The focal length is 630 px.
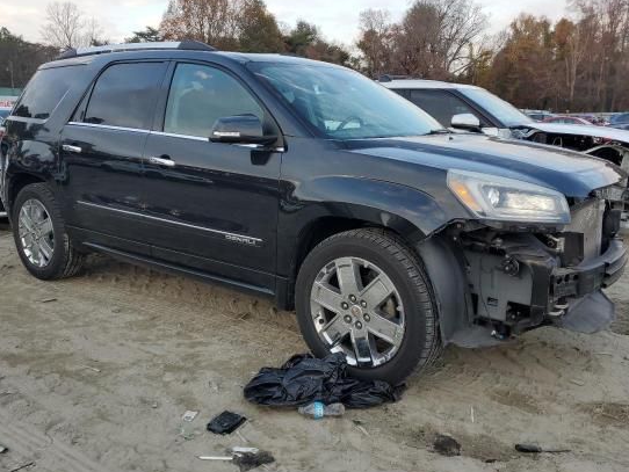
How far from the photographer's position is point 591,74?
62514mm

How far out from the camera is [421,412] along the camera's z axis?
3.26 meters

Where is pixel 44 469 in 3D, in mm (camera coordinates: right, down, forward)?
(-1165, 1007, 2717)

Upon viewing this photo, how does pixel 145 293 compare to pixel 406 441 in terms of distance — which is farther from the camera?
pixel 145 293

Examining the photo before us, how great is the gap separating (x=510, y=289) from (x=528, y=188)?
50 cm

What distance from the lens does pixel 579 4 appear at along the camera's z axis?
63.4 m

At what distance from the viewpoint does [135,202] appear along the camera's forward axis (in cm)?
444

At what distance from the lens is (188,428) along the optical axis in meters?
3.06

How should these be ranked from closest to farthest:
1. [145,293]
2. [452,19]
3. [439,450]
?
[439,450]
[145,293]
[452,19]

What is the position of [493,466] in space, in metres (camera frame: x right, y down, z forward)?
(0.78, 1.01, 2.82)

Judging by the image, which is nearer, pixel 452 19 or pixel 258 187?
pixel 258 187

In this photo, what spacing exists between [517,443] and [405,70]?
5262 centimetres

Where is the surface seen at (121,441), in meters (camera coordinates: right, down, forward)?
(-0.90, 0.96, 2.95)

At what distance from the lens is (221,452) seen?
2.86 m

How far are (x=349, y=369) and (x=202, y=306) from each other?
1.72 m

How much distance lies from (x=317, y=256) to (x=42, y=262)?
3.03 meters

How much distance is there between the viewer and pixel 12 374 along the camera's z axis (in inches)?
143

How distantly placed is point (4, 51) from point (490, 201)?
225ft

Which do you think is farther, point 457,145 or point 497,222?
point 457,145

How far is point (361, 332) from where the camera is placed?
3455mm

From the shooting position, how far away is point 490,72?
2529 inches

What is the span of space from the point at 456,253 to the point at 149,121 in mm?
2352

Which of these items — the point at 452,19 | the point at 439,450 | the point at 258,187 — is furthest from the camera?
the point at 452,19
